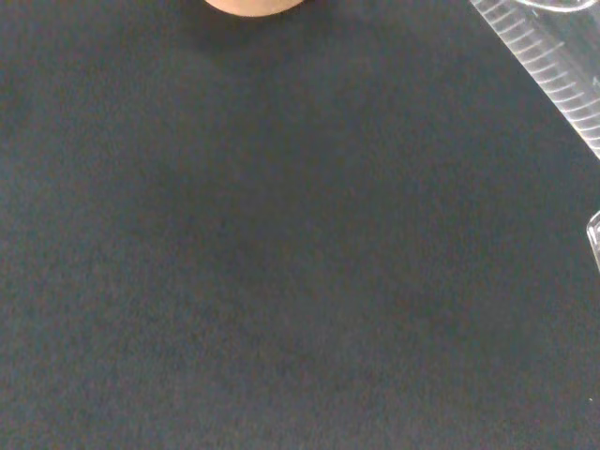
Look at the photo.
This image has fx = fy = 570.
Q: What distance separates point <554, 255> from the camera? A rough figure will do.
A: 25 centimeters
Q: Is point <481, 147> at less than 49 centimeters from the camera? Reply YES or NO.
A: YES
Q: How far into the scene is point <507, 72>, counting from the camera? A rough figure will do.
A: 26 centimeters
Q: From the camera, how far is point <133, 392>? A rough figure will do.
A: 26 centimeters
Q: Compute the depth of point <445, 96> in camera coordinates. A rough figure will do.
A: 26 centimeters
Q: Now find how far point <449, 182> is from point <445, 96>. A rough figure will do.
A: 4 centimeters
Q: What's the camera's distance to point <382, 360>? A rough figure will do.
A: 25 centimeters
